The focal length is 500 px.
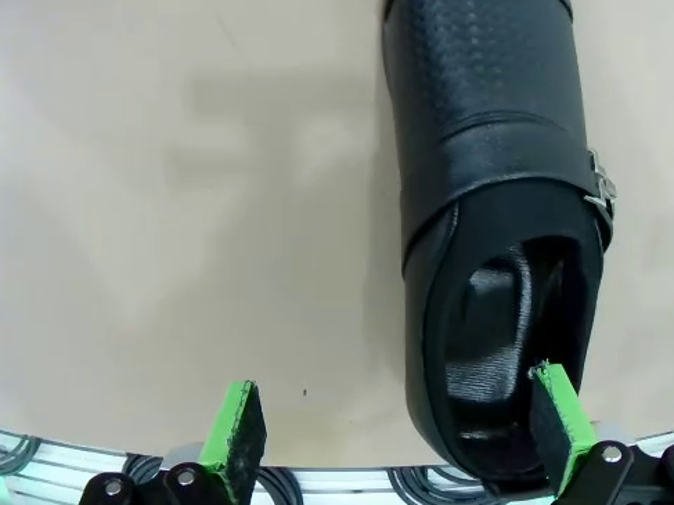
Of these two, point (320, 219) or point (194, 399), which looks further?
point (194, 399)

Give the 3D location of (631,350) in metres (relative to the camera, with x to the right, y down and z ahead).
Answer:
(0.174, 0.060, 0.257)

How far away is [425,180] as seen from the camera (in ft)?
0.516

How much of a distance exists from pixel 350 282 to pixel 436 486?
0.312 meters

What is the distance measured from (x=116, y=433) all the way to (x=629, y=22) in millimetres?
360

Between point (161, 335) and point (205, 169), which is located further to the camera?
point (161, 335)

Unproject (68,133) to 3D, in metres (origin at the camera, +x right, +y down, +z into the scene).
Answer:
(-0.131, -0.056, 0.214)

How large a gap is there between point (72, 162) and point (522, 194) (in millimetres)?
201

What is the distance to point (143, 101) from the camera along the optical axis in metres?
0.212

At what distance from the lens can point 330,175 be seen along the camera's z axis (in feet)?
0.736

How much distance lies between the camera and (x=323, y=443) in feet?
0.866

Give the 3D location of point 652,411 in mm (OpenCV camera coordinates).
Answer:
(205, 107, 272)

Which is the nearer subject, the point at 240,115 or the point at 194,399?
the point at 240,115

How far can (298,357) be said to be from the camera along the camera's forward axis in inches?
9.77

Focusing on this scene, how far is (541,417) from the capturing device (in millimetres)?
121

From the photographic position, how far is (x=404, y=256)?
0.553ft

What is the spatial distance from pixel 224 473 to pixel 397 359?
6.39 inches

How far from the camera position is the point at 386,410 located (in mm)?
259

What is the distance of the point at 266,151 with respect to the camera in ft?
0.723

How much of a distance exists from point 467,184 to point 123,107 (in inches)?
6.34

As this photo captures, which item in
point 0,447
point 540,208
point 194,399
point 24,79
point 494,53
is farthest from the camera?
point 0,447

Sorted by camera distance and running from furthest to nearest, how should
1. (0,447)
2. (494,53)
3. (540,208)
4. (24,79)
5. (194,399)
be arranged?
(0,447) > (194,399) > (24,79) > (494,53) > (540,208)

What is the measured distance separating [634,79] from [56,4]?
11.58 inches
